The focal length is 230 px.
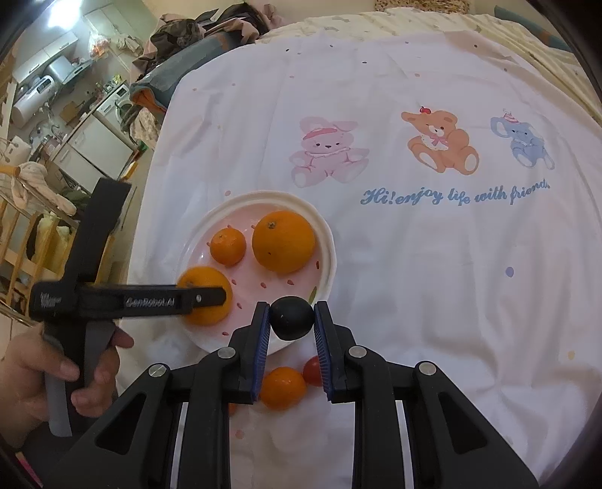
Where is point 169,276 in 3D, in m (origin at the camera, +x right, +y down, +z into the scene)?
(-0.167, 0.036, 0.285)

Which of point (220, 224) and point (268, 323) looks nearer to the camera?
point (268, 323)

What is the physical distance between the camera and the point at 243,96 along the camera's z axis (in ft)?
1.437

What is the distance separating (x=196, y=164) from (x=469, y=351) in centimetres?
47.2

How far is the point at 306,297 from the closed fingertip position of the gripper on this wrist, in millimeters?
101

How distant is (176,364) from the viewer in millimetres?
233

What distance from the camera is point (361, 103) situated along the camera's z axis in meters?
0.325

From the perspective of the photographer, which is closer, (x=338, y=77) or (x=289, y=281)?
(x=289, y=281)

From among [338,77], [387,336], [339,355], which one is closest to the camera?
[339,355]

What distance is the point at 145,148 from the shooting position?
2.049 meters

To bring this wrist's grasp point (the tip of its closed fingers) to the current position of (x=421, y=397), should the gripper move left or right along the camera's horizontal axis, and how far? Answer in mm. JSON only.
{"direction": "right", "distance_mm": 38}

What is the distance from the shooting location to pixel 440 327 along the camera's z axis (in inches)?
6.56

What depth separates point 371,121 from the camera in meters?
0.300

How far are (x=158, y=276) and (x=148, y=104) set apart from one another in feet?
1.355

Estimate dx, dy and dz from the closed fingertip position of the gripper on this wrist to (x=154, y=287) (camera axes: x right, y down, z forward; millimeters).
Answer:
(-95, -11, 9)

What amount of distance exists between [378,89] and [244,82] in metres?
0.336

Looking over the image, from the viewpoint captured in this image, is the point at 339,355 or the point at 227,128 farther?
the point at 227,128

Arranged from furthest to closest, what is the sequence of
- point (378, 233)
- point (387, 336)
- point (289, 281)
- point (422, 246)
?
point (289, 281) > point (378, 233) > point (422, 246) > point (387, 336)

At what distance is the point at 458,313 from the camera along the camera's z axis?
164 millimetres

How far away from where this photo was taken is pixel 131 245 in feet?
4.220

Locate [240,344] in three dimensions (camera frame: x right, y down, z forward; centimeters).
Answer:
(-2.0, 3.7, 8.5)

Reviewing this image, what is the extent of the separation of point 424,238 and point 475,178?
11.8cm

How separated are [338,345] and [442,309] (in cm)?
15.0

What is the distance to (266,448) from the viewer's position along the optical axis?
0.157 meters

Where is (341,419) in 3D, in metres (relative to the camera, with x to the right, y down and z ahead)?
(0.042, 0.146, 0.158)

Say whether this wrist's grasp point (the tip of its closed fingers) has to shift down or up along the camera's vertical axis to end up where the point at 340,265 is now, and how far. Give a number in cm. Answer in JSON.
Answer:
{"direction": "up", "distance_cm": 2.2}

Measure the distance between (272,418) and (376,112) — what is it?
42.7 cm
